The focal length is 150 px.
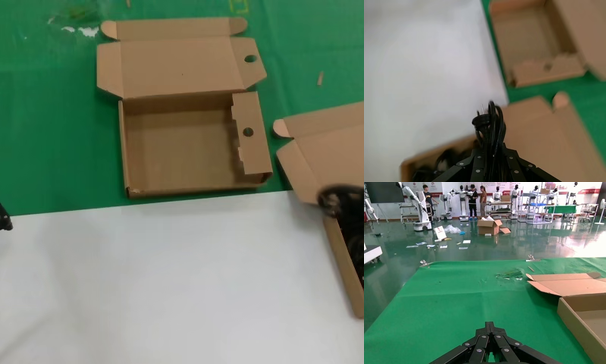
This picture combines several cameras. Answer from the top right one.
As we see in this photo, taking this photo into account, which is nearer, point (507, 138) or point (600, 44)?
point (507, 138)

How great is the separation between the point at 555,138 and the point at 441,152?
25.0 centimetres

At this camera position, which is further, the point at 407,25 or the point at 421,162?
the point at 407,25

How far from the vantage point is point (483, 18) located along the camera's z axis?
44.5 cm

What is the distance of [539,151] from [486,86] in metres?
0.189

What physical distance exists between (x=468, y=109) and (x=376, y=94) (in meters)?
0.226

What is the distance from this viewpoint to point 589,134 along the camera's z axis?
345 mm

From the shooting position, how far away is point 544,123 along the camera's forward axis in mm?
337

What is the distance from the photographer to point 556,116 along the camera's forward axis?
13.85 inches

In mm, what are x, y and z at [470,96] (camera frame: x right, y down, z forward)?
(-36, 11, 359)

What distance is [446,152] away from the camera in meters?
0.295

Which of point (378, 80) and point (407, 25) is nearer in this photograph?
point (378, 80)

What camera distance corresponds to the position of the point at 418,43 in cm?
40.2

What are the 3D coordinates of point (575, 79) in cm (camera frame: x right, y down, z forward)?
(23.5, -3.4, 38.7)

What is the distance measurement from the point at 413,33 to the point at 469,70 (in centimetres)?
19.6

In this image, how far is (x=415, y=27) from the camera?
41.9 cm

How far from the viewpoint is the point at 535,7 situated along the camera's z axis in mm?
458

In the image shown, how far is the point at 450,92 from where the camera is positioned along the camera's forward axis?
360 millimetres

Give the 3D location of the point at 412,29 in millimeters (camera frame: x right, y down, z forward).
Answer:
(-209, -176, 416)

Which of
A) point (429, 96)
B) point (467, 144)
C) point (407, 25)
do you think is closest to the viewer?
point (467, 144)

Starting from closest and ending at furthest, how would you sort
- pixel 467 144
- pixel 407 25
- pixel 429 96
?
pixel 467 144 → pixel 429 96 → pixel 407 25

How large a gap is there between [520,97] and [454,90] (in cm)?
16.4

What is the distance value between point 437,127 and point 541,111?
0.245 meters
